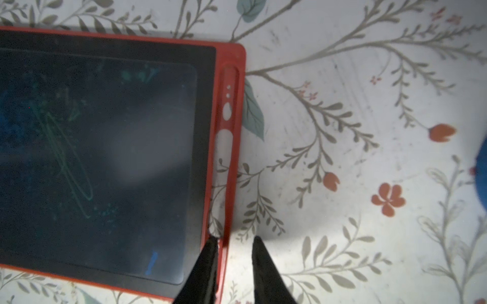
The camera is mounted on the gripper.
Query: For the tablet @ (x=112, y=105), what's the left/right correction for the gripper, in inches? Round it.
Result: 3in left
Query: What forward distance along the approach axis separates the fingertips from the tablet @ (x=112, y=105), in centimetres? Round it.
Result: roughly 3cm
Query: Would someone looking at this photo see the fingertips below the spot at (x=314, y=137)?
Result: yes
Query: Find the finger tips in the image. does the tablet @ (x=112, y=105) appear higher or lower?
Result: higher
